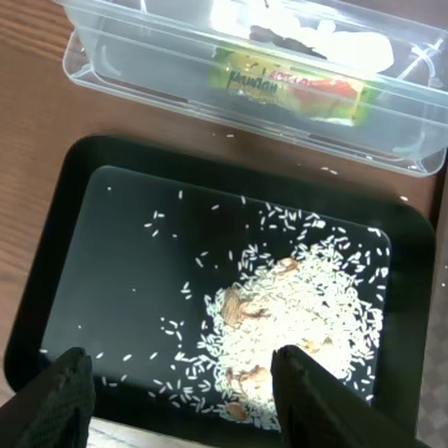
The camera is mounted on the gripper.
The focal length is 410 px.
Q: How far does the camera sit from the black tray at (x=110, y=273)? Answer in meters.
A: 0.311 m
Q: Could you tell me how far to the left or right the black tray is from the fingers? Answer in meters.
A: 0.052 m left
